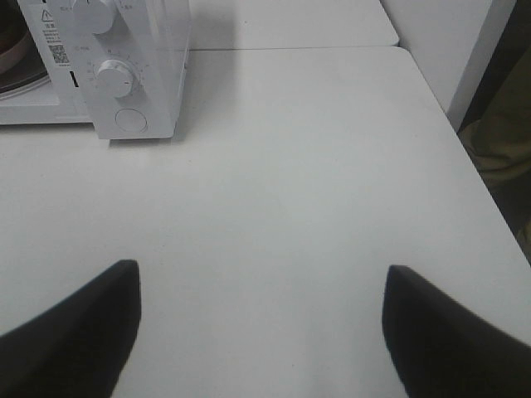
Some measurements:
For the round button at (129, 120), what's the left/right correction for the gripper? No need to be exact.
left 154 mm
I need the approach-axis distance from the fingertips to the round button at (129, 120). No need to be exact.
392 mm
